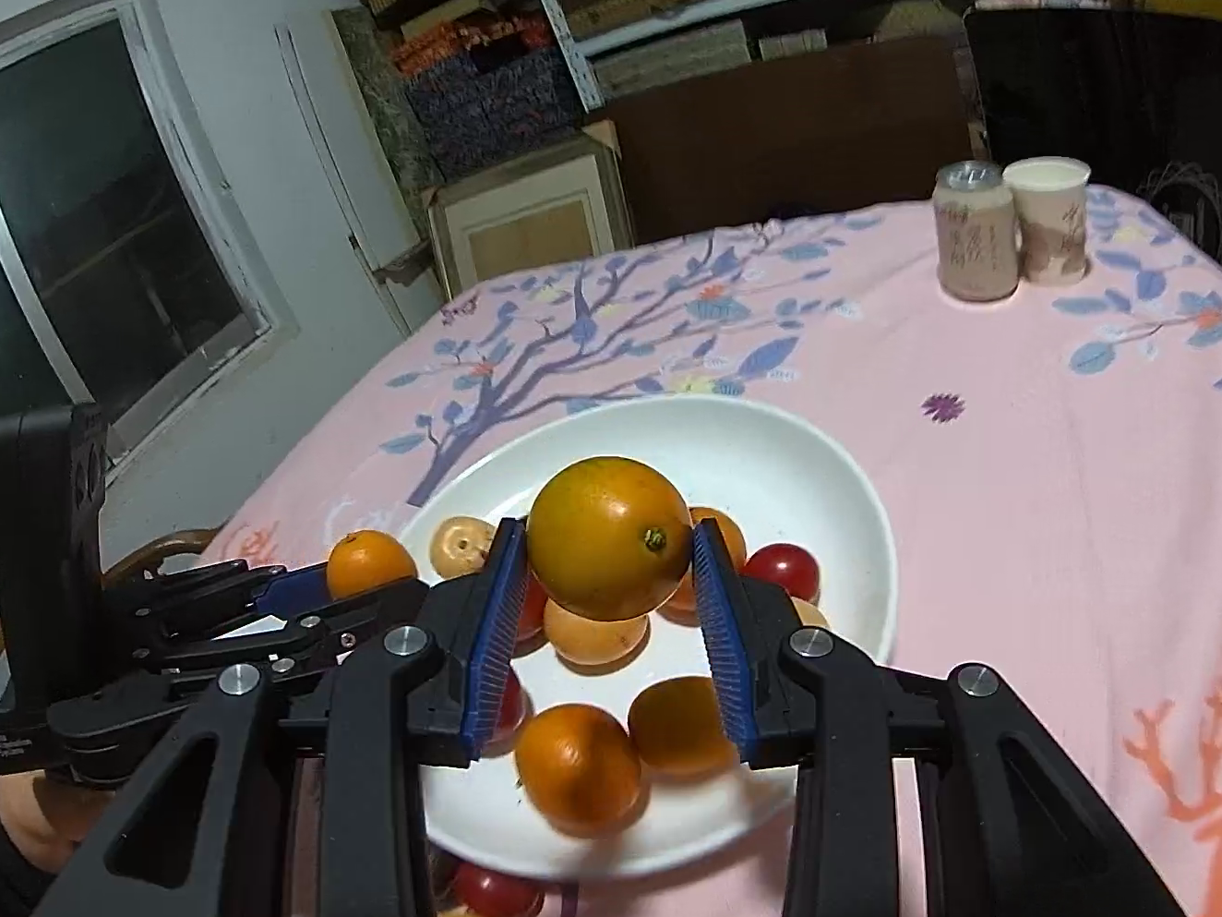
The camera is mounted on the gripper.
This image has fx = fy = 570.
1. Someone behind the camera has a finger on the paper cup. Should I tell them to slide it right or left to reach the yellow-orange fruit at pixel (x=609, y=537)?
left
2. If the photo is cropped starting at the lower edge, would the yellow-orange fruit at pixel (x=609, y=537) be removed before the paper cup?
yes
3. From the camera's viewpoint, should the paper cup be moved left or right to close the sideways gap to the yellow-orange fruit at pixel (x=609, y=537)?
left
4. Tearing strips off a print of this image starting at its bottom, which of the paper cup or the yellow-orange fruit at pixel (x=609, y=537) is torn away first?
the yellow-orange fruit
